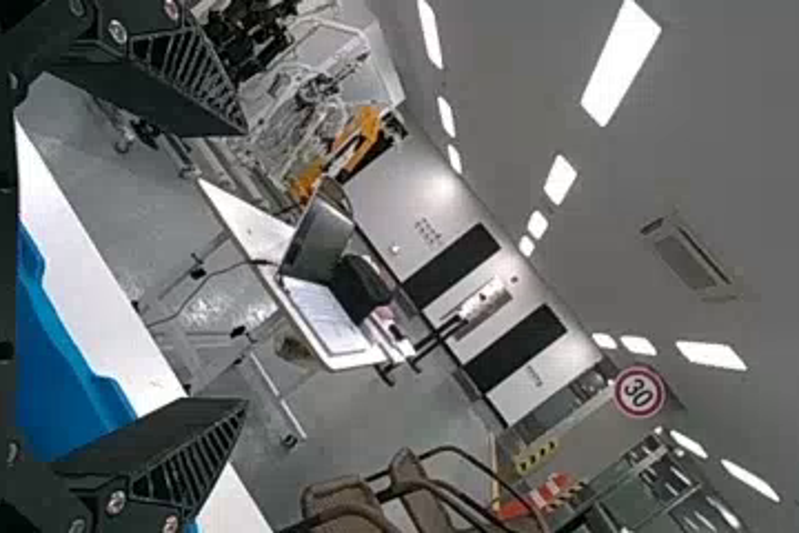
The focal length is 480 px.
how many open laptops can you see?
Just one

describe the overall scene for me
Tilted view of an indoor lab or workshop with a grey floor, a white table and light panels on the ceiling. Two black ribbed gripper fingers come in from the left, next to a white surface with something blue on it. Chairs, wall panels and assorted equipment fill the background.

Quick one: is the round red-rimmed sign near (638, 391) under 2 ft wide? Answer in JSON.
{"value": true}

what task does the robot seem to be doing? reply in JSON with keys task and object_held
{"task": "unclear, gripper is open near a white surface with a blue item", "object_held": null}

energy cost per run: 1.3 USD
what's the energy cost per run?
The energy cost is 1.3 USD per run.

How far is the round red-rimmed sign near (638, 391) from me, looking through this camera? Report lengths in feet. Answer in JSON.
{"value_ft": 14.9}

